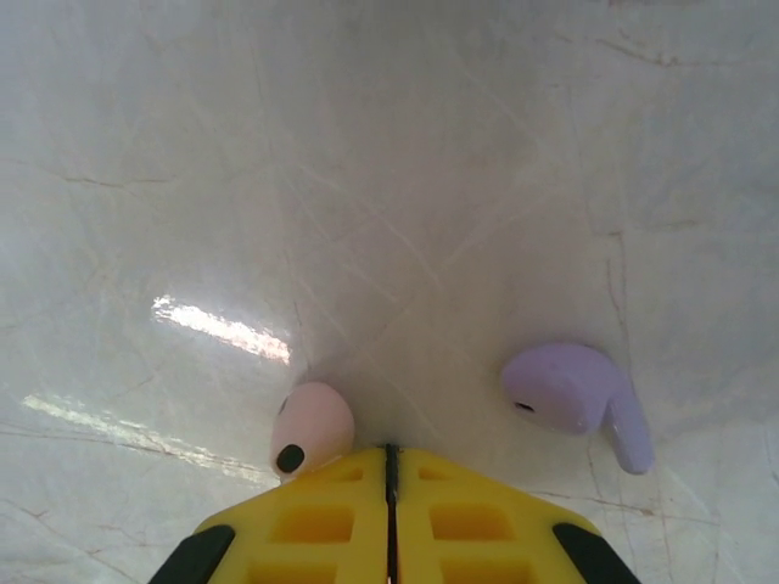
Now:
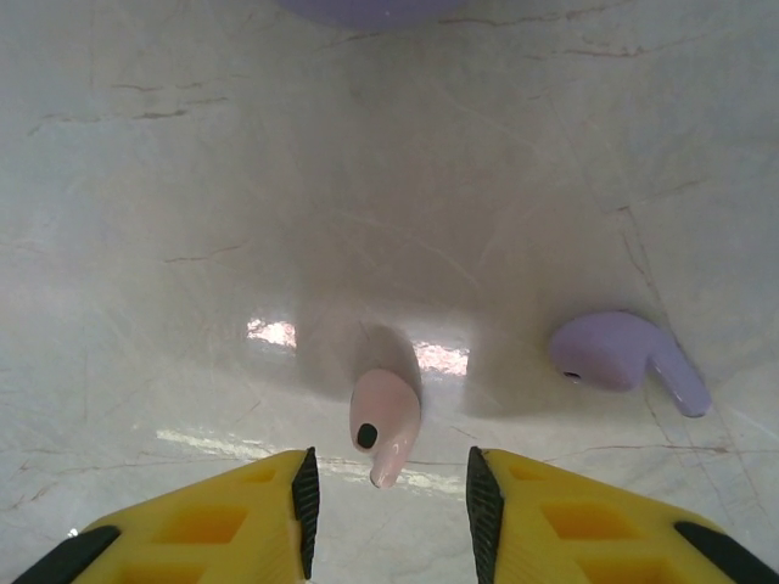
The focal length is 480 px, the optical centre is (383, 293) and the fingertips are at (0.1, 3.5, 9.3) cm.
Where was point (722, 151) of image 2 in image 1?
[727, 195]
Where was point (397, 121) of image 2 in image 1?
[393, 72]
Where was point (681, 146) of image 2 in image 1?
[688, 179]
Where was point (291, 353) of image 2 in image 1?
[203, 325]
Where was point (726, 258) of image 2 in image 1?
[702, 311]
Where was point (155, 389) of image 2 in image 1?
[17, 339]
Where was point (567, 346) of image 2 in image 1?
[526, 374]
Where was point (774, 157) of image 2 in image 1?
[774, 214]
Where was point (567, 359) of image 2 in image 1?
[523, 388]
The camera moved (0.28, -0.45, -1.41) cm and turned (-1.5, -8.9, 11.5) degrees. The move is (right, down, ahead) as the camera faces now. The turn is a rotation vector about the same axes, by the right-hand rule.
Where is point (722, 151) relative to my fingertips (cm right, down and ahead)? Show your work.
Same point in image 1: (727, 195)
Lens distortion: small
With the camera's turn undone = (727, 195) rotated by (1.5, 8.9, -11.5) degrees = (825, 83)
Disparity in x = 825 − 722 = 103 px
Pixels from centre = 825 − 383 = 442 px
Depth = (focal length × move right − pixels from centre × move ahead) ÷ disparity = (480 × 0.28 − 442 × (-1.41)) ÷ 103 = (134.4 − (-623.22)) ÷ 103 = 757.62 ÷ 103 = 7.4 cm
Right of the camera = (x − centre x) × depth ÷ focal length = (722 − 383) × 7.4 ÷ 480 = 5.2 cm
Down from the camera = (y − centre y) × depth ÷ focal length = (151 − 293) × 7.4 ÷ 480 = -2.2 cm
From the fingertips = (right, down, depth) − fingertips = (5.2, -2.2, 7.4) − (0.1, 3.5, 9.3) = (5.1, -5.7, -1.9) cm
Between the fingers? no
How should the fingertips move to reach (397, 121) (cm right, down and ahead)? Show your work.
Same point in image 1: (393, 72)
Lens distortion: small
With the camera's turn undone = (393, 72) rotated by (1.5, 8.9, -11.5) degrees = (422, 50)
Disparity in y = 50 − 121 = -71 px
Pixels from centre = 50 − 293 = -243 px
Depth = (focal length × move down − pixels from centre × move ahead) ÷ disparity = (480 × (-0.45) − (-243) × (-1.41)) ÷ (-71) = (-216 − 342.63) ÷ (-71) = -558.63 ÷ (-71) = 7.9 cm
Right of the camera = (x − centre x) × depth ÷ focal length = (397 − 383) × 7.9 ÷ 480 = 0.2 cm
Down from the camera = (y − centre y) × depth ÷ focal length = (121 − 293) × 7.9 ÷ 480 = -2.8 cm
From the fingertips = (right, down, depth) − fingertips = (0.2, -2.8, 7.9) − (0.1, 3.5, 9.3) = (0.1, -6.3, -1.4) cm
Between the fingers? no
